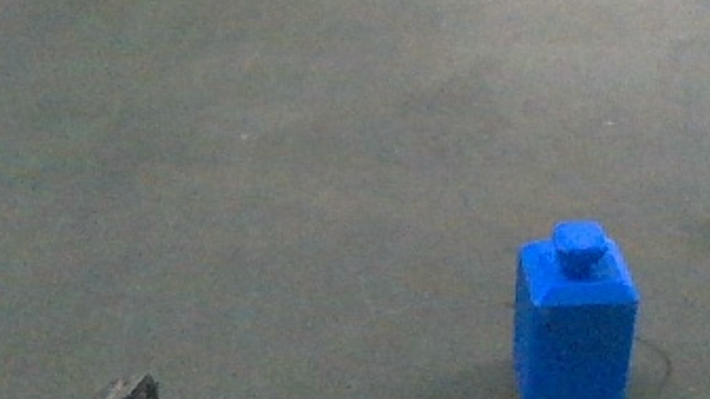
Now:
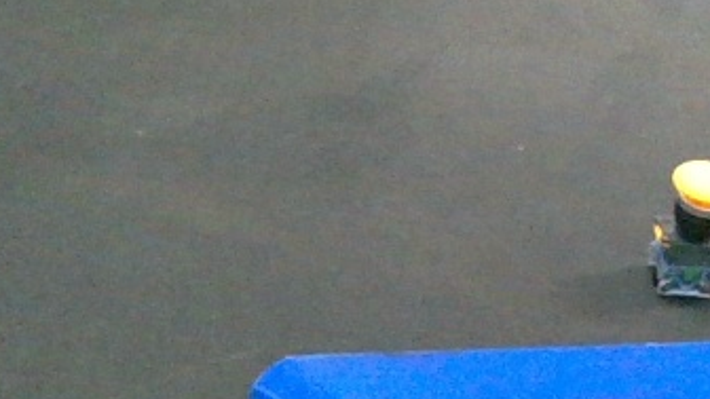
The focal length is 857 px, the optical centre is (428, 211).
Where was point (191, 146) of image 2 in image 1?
[295, 145]
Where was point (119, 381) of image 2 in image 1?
[287, 339]
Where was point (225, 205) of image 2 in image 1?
[342, 190]
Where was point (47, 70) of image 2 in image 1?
[139, 94]
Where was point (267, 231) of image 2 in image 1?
[390, 207]
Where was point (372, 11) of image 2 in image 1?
[433, 24]
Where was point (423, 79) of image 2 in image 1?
[498, 75]
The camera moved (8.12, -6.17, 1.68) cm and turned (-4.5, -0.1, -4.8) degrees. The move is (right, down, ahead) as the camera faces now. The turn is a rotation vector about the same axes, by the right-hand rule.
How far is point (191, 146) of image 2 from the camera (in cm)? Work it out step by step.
Match in image 1: (295, 145)
Lens distortion: small
With the camera's turn undone = (295, 145) rotated by (4.5, 0.1, 4.8) degrees = (304, 66)
Disparity in x = 304 - 191 = 113 px
Pixels from centre = 304 - 428 = -124 px
Depth = (focal length * move right - pixels from centre * move ahead) / disparity = (857 * 8.12 - (-124) * 1.68) / 113 = (6958.84 - (-208.32)) / 113 = 7167.16 / 113 = 63.4 cm
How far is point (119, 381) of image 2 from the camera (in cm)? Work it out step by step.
Match in image 1: (287, 339)
Lens distortion: small
With the camera's turn undone = (287, 339) rotated by (4.5, 0.1, 4.8) degrees = (282, 259)
Disparity in x = 282 - 119 = 163 px
Pixels from centre = 282 - 428 = -146 px
Depth = (focal length * move right - pixels from centre * move ahead) / disparity = (857 * 8.12 - (-146) * 1.68) / 163 = (6958.84 - (-245.28)) / 163 = 7204.12 / 163 = 44.2 cm
